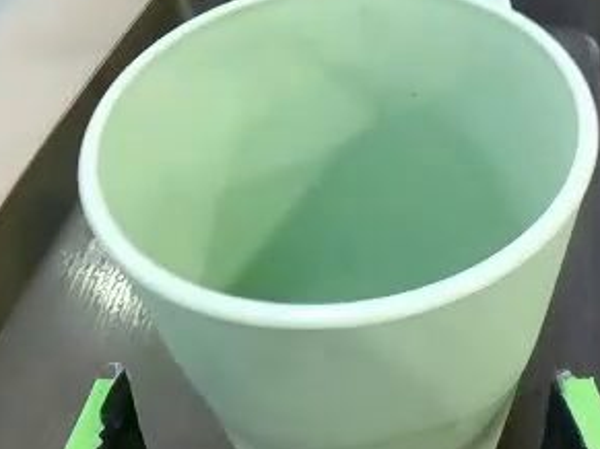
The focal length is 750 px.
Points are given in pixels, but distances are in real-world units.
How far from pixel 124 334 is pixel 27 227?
78 mm

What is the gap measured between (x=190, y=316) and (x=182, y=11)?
391 mm

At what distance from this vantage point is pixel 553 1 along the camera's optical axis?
1.279ft

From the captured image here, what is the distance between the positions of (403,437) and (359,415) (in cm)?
1.3

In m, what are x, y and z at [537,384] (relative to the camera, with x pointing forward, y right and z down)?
(0.255, 0.084, 0.058)

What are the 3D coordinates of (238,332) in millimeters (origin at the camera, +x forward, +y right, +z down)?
(98, -8, 14)

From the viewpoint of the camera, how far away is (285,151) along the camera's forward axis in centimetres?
15.5

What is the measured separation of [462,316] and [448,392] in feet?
0.068

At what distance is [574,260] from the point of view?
28.9cm

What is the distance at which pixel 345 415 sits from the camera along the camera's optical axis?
0.111m

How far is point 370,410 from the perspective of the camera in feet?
0.362

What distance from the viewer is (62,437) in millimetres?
269

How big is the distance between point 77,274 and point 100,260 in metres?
0.012

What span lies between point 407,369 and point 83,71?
0.395 meters

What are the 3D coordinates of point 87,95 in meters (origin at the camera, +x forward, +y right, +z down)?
(0.385, -0.114, -0.068)

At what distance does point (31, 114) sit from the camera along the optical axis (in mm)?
426

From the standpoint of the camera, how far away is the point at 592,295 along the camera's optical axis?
0.276 meters

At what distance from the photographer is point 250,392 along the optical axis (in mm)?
113
